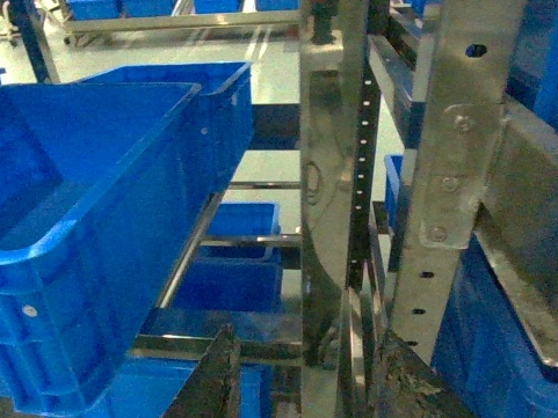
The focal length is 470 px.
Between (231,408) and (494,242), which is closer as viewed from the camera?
(231,408)

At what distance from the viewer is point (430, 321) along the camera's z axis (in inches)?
17.96

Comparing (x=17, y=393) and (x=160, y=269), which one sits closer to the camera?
(x=17, y=393)

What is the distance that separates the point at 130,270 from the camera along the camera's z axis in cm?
42.8

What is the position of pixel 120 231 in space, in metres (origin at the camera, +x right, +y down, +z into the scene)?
(-0.140, 0.020, 0.400)

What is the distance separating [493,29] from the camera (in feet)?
0.963

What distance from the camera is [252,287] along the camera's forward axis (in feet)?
3.295

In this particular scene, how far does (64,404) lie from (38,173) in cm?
48.3

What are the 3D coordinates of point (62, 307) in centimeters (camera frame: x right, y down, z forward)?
(-15.6, 7.1, 32.3)

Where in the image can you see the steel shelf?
(333, 161)

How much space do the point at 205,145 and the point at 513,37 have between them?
18.48 inches

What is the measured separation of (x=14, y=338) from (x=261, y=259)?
0.709 meters

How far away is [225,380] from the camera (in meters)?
0.080

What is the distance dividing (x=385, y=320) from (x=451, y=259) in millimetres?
99

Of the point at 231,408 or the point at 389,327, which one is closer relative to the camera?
the point at 231,408

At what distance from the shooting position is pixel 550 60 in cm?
31.4

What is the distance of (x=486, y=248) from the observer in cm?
36.9

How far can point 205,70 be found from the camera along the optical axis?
1.054 m
